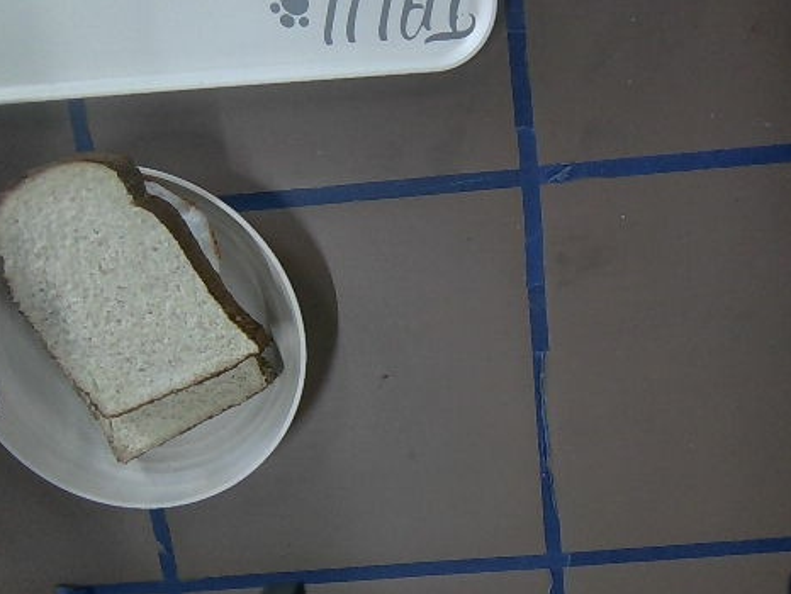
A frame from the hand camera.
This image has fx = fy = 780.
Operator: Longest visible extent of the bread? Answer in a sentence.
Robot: The span of the bread along its longest direction is 15.9 centimetres.
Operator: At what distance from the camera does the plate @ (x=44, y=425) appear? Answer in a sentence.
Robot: In camera coordinates, the plate @ (x=44, y=425) has a depth of 46.4 centimetres.
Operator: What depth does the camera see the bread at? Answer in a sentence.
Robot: The picture puts the bread at a depth of 42.2 centimetres.
